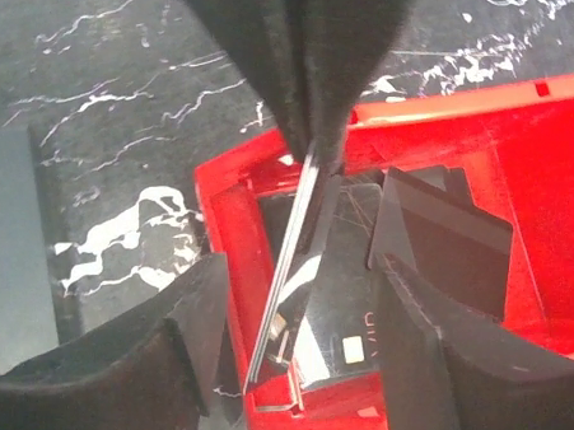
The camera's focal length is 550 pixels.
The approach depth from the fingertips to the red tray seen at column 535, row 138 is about 11.7 centimetres.
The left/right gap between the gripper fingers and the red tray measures 11.9 centimetres to the right.
